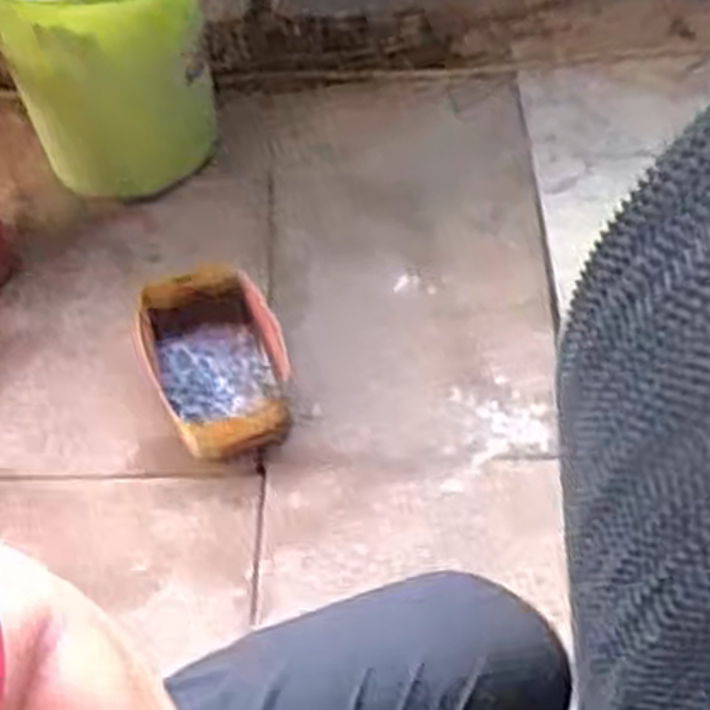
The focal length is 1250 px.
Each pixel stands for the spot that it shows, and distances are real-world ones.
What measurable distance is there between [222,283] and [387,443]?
223 millimetres

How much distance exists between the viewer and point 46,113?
1219 millimetres

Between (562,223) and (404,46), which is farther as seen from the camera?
(404,46)

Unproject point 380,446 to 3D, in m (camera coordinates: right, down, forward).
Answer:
(0.023, 0.083, 1.132)

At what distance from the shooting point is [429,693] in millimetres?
625

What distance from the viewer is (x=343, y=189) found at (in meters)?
1.35

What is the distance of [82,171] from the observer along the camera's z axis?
1265 mm

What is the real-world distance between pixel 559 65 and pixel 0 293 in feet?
2.15

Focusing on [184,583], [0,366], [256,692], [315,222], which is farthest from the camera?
[315,222]

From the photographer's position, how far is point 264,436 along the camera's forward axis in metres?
1.12

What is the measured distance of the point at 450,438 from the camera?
113.2 cm

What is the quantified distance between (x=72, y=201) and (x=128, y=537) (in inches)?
15.16

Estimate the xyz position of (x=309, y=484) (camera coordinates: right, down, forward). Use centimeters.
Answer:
(-4.1, 11.5, 110.2)

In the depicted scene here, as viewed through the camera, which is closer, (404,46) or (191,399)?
(191,399)

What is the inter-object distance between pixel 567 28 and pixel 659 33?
3.94 inches

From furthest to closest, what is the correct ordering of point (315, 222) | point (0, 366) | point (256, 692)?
1. point (315, 222)
2. point (0, 366)
3. point (256, 692)

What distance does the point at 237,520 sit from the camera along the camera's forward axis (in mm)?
1095

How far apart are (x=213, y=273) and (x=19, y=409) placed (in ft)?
0.74

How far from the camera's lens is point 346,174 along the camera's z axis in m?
1.36

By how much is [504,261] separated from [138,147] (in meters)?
0.38

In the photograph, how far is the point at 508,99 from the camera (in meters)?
1.37

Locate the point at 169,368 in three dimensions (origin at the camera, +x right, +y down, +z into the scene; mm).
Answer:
(-174, 13, 1165)

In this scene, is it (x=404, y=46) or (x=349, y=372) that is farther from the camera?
(x=404, y=46)
